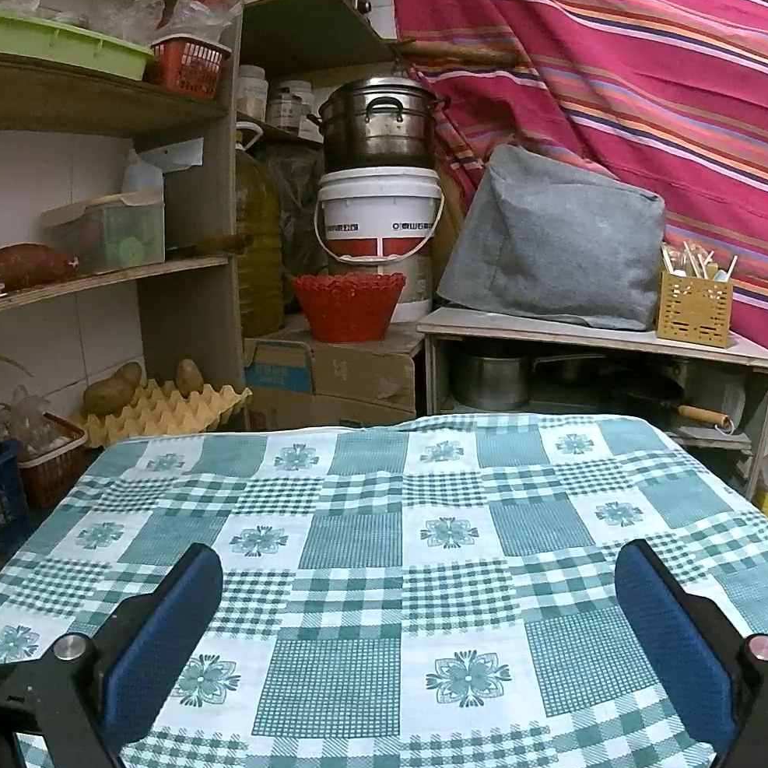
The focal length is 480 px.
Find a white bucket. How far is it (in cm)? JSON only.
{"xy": [378, 210], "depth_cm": 102.3}
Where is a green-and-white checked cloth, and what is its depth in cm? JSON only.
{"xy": [417, 716], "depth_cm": 22.5}
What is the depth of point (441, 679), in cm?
25.1
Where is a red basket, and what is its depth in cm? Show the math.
Position in the image: (348, 309)
Endpoints: (304, 309), (395, 306)
Apparent size = √((395 - 304)² + (309 - 306)²) = 91 px
Real size ≈ 18.3 cm
Distance = focal length × real size / apparent size = 480 × 18.3 / 91 = 96.5 cm
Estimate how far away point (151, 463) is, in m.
0.501
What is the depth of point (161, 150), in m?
0.760
